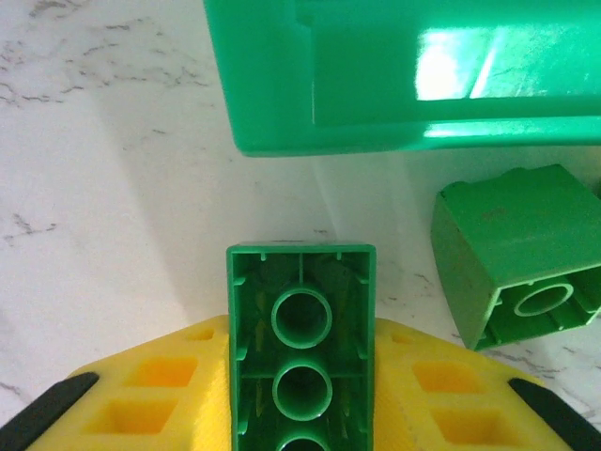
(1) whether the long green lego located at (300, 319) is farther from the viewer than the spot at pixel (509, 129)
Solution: Yes
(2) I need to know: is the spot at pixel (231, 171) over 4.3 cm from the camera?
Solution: Yes
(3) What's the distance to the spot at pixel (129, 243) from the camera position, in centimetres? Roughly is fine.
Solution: 10 cm
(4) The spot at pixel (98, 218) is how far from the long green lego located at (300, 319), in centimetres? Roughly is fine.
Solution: 6 cm
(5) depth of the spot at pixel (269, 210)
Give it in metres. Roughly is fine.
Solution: 0.10 m
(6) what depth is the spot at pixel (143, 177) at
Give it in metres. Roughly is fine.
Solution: 0.10 m
